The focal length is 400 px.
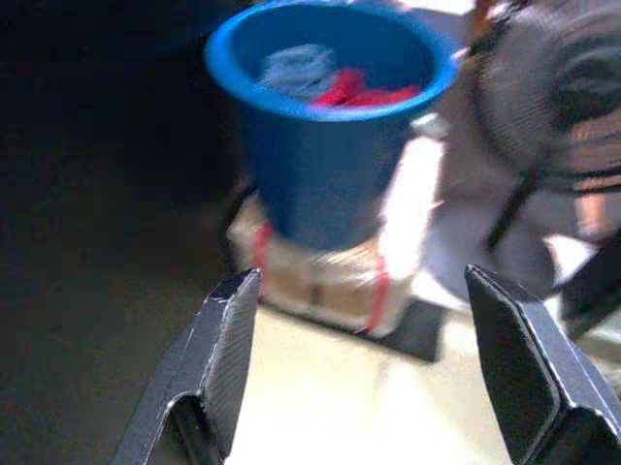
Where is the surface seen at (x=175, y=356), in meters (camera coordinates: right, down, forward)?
(-0.027, 0.023, 0.077)

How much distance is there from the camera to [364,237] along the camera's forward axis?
26.75 inches

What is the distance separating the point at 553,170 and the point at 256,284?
700 mm

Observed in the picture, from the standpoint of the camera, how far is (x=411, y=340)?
32.83 inches

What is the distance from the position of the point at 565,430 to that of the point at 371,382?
30.74 inches

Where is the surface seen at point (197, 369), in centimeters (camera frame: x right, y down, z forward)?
(-2.1, 2.4, 7.3)

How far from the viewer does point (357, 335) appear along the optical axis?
0.847m

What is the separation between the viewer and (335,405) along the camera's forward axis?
77.2cm

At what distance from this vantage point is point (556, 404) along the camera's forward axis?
0.068m

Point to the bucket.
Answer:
(324,165)

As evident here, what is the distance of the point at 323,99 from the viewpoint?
2.045 ft

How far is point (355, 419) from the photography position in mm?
758

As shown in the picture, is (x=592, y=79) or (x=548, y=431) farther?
(x=592, y=79)

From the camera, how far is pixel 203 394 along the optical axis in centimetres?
6.9

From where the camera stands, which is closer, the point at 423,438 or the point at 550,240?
the point at 423,438

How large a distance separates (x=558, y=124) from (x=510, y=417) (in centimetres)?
67.1

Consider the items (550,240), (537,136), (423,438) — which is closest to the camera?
(537,136)

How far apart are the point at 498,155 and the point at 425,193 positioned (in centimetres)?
14.9
